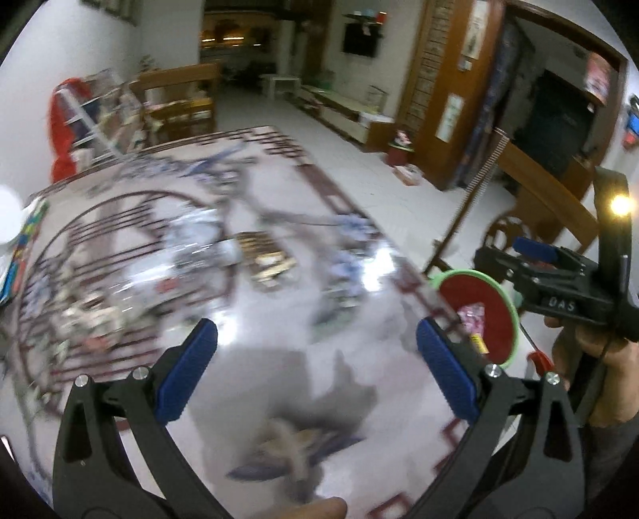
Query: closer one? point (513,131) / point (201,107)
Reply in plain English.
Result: Point (513,131) and point (201,107) differ in depth, and the closer of them is point (201,107).
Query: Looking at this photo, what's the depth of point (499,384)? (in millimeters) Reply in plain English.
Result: In camera coordinates, point (499,384) has a depth of 56 mm.
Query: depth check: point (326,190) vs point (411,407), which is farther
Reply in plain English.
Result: From the camera's viewpoint, the farther of point (326,190) and point (411,407) is point (326,190).
